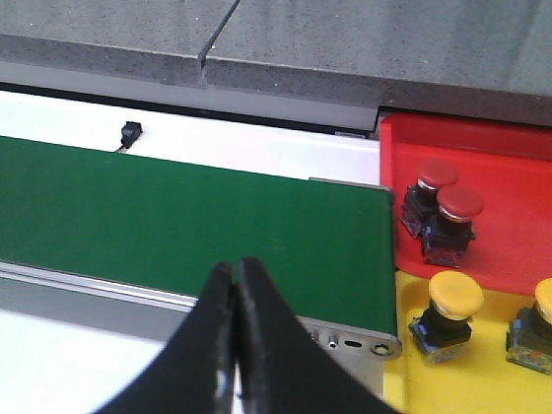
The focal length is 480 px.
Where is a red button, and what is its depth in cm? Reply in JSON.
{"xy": [437, 172], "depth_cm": 44.9}
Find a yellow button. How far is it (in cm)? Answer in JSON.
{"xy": [456, 295], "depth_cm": 34.9}
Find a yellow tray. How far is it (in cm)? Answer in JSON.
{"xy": [478, 381], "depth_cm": 37.7}
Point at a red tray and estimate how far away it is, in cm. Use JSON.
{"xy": [503, 162], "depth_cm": 58.0}
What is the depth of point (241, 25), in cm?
66.2
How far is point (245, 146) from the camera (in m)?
0.613
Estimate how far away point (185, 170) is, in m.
0.471
